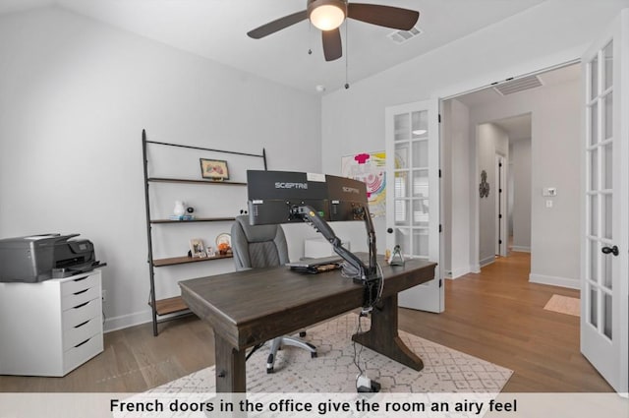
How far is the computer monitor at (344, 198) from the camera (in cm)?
165.0
